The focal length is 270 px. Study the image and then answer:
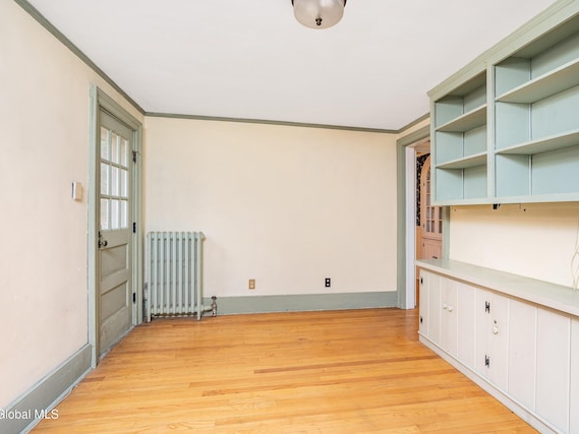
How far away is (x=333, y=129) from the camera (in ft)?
11.2

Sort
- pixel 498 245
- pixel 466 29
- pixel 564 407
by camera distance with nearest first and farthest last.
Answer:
1. pixel 564 407
2. pixel 466 29
3. pixel 498 245

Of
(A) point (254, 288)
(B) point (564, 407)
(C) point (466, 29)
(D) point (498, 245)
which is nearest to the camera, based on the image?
(B) point (564, 407)

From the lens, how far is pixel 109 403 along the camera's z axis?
1665 millimetres

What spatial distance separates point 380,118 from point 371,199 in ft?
3.24

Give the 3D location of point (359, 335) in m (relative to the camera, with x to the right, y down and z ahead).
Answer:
(0.69, 1.17, 2.70)

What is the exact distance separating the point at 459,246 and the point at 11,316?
10.7 ft

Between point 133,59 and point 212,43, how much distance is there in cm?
66

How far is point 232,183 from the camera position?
321 cm

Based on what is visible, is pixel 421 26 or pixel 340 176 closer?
pixel 421 26

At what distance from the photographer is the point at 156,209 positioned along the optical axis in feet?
10.0

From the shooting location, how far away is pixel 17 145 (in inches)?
54.3

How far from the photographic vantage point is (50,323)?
1614 millimetres

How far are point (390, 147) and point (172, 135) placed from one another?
269 centimetres

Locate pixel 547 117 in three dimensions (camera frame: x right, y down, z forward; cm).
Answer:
(166, -64, 181)

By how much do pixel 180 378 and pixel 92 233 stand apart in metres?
1.25

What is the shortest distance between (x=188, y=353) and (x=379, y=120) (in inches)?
122

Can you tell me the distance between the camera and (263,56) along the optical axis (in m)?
1.91

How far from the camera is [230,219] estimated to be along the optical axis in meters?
3.21

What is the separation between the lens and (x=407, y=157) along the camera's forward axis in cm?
353

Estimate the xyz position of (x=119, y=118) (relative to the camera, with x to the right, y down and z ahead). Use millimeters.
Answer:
(-1582, -917, 2484)

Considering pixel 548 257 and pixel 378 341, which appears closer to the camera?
pixel 548 257
